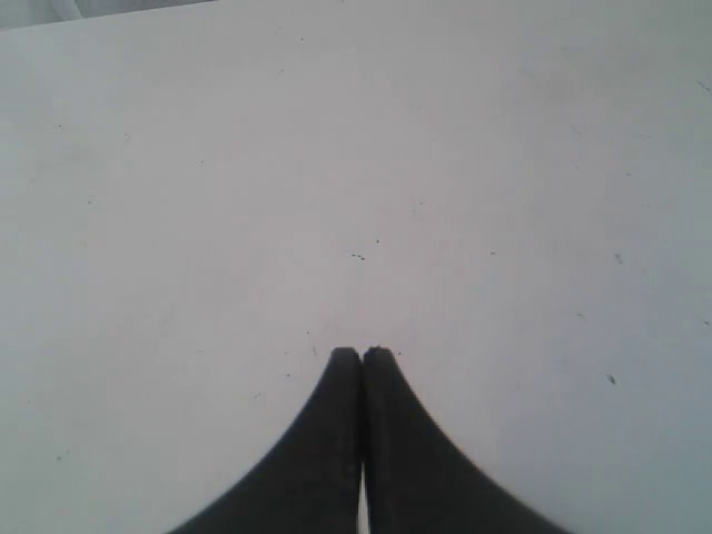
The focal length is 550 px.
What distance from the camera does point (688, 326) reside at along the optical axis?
0.257m

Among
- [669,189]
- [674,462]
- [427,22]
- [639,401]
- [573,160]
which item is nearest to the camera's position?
[674,462]

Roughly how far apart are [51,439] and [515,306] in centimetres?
22.9

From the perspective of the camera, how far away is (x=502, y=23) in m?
0.515

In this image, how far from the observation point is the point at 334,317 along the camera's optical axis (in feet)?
0.937

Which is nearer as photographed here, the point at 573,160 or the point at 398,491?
the point at 398,491

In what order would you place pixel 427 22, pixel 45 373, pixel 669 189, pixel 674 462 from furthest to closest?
pixel 427 22
pixel 669 189
pixel 45 373
pixel 674 462

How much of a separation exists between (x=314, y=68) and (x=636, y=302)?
0.346 metres

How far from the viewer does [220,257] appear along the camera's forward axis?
13.00 inches

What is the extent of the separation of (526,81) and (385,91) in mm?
112

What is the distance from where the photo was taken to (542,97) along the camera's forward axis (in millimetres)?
414

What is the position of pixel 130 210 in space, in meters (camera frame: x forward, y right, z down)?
(0.377, -0.153, -0.022)

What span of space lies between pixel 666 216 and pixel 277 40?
403mm

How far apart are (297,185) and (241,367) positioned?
0.478 feet

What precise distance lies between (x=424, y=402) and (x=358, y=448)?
6.38 inches

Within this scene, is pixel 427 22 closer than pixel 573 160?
No

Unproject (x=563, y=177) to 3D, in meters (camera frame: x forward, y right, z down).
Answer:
(0.345, 0.131, -0.041)

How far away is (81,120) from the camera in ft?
1.595

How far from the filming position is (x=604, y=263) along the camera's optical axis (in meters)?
0.291

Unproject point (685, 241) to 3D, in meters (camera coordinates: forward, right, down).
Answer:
(0.295, 0.177, 0.000)

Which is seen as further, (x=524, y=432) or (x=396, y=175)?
(x=396, y=175)

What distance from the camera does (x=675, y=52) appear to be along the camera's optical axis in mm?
436

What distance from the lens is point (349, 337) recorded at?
0.901ft
